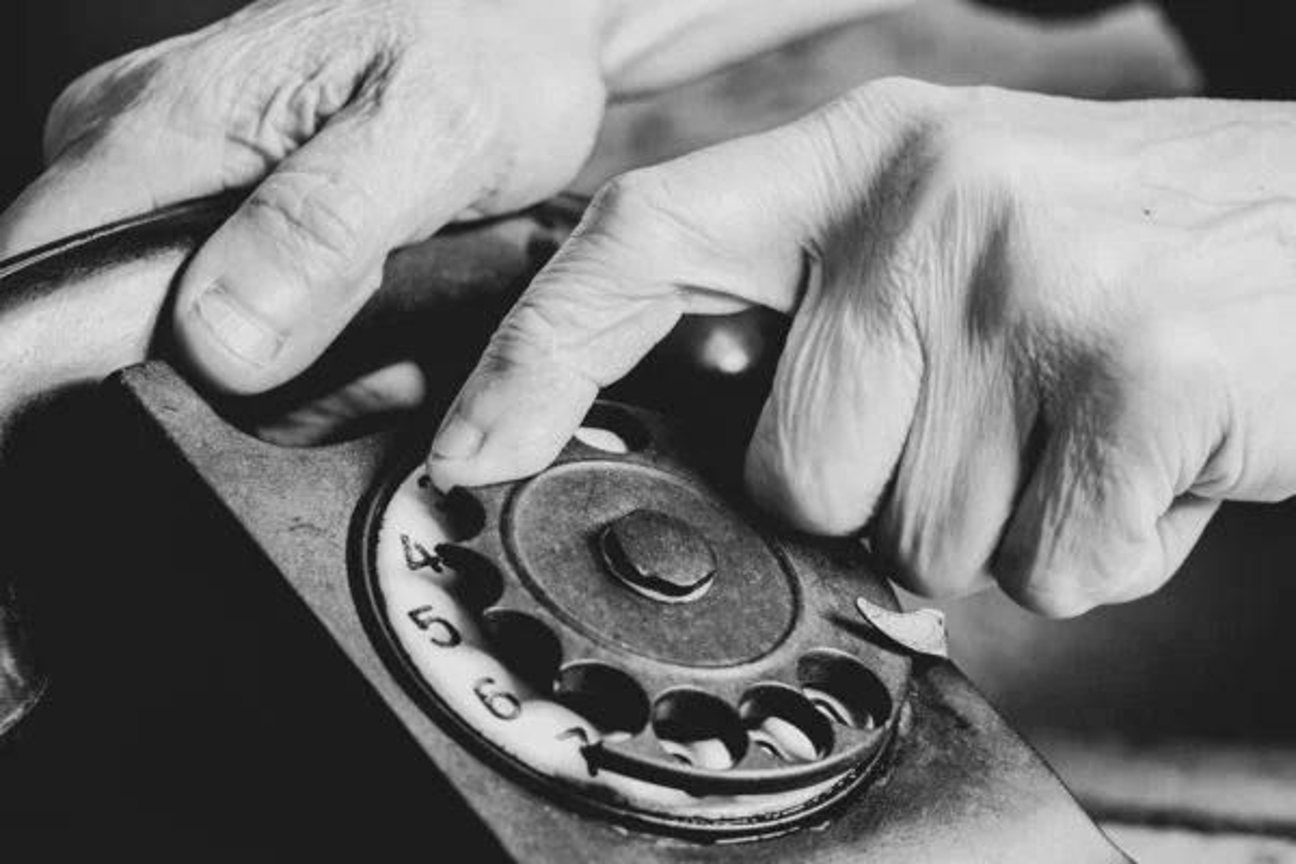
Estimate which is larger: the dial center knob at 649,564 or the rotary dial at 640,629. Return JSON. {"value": "rotary dial"}
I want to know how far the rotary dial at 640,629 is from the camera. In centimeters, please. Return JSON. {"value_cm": 27.9}
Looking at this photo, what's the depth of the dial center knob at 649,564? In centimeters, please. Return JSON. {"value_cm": 27.9}
